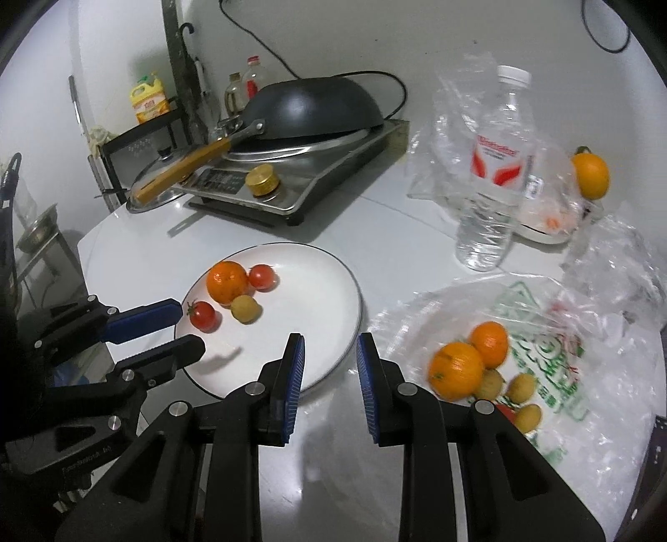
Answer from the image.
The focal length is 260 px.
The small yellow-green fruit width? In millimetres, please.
29 mm
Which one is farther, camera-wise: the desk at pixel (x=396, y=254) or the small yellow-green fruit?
the desk
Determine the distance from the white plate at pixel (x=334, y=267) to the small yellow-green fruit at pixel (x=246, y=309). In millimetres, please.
94 mm
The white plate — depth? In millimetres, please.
254 mm
